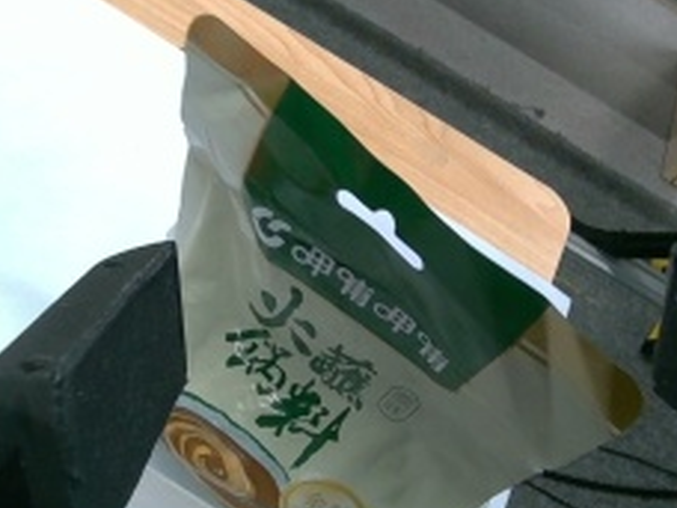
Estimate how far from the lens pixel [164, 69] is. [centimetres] 35.7 cm
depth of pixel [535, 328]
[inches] 5.1 in
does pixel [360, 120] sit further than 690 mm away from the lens no
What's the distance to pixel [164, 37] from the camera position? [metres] 0.392 m
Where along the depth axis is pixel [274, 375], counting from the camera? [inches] 7.9 in
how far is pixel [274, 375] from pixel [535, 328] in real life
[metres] 0.095 m
